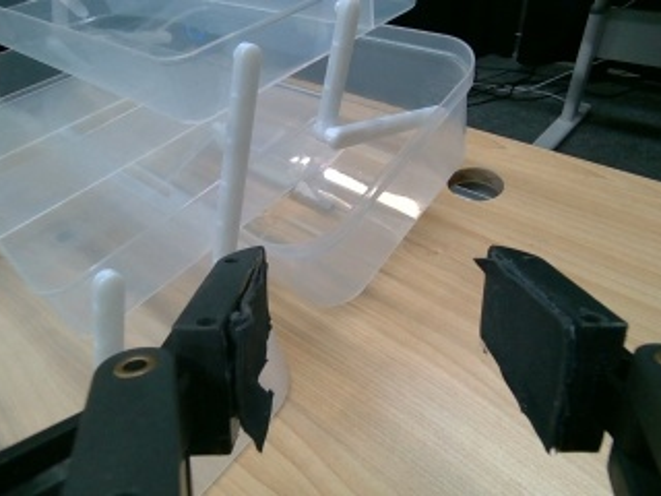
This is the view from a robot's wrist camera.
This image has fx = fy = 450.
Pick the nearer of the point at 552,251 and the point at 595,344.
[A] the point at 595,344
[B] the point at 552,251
[A]

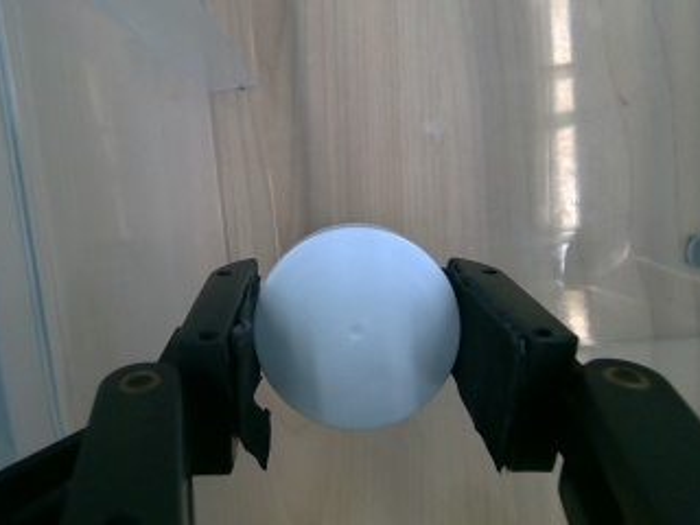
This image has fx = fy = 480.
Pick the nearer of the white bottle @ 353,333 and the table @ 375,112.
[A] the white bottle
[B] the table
[A]

